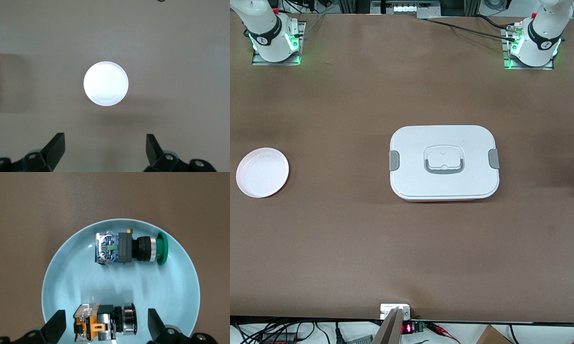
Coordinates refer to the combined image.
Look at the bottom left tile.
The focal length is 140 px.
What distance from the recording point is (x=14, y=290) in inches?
6.96

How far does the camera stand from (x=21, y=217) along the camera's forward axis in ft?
0.580

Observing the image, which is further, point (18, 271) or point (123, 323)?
point (18, 271)

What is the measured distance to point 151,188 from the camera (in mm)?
182

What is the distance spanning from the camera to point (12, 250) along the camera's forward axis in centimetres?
17.7

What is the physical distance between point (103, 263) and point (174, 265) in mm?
91

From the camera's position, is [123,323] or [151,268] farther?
[151,268]

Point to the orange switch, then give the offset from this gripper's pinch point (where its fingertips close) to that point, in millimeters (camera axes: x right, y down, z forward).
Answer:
(104, 322), offset (-2, 3, -22)

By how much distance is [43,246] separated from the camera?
0.178 meters

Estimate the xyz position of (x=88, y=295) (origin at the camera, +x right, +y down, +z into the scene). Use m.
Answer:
(-0.036, 0.046, 0.177)

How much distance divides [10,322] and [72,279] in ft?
0.320

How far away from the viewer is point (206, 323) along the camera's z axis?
18.5cm

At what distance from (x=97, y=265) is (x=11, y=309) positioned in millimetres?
124

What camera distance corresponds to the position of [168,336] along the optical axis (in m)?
0.099

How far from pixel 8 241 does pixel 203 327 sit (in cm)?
27.9

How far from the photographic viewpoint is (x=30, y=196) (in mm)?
177

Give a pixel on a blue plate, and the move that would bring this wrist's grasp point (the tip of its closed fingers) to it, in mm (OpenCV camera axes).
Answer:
(71, 275), offset (-45, -42, 11)

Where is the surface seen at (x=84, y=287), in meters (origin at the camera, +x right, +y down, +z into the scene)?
(-0.040, 0.035, 0.177)
